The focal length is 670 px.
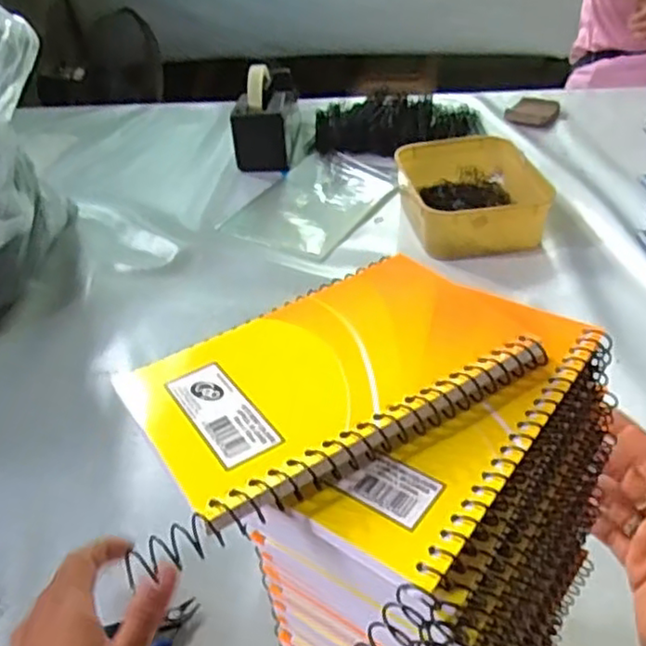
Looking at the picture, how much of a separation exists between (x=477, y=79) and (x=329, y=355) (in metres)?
2.59

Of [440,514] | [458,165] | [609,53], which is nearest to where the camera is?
[440,514]

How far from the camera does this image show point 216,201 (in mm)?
951

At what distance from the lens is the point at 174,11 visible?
2.07 meters

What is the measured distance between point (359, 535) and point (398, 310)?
94mm

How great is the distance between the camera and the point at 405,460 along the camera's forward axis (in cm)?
20.9

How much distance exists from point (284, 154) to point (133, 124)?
0.39 m

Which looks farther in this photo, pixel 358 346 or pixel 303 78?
pixel 303 78

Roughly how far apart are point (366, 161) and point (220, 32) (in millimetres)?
1377

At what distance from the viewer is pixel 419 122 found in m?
1.03

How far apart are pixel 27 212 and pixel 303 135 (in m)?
0.55

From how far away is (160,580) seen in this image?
0.37 metres

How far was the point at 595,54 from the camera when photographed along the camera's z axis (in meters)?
1.38

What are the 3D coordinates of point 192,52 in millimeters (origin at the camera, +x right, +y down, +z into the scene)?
(-428, -888, 2184)

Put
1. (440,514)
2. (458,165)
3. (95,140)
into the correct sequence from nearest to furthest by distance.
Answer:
(440,514), (458,165), (95,140)

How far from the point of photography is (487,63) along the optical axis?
8.458 feet

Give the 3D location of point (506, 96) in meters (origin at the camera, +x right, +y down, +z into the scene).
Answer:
(0.327, -0.404, 1.186)

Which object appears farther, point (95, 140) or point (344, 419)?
point (95, 140)

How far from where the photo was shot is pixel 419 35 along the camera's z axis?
7.214 feet

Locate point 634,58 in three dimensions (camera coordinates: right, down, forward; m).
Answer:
(0.605, -0.513, 1.292)

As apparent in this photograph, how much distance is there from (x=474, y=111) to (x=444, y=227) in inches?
16.64

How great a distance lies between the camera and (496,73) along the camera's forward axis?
2.60 metres

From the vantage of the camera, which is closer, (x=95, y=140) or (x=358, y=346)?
(x=358, y=346)
